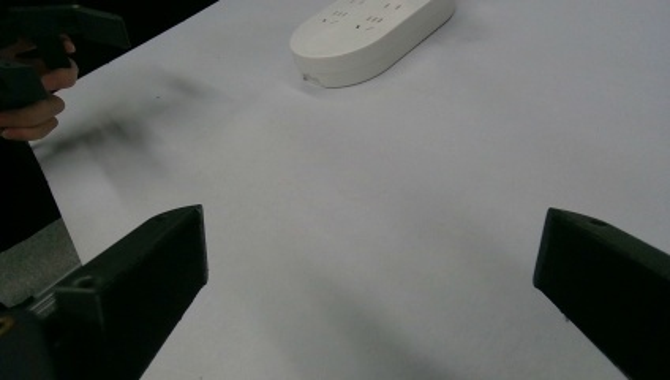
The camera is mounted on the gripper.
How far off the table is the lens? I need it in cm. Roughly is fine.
16 centimetres
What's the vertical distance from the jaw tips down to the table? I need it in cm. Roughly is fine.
8 centimetres
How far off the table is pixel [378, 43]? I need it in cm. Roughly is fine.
3 centimetres
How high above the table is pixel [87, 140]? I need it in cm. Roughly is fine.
0 centimetres
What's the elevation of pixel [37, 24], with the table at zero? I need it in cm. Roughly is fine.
11 centimetres
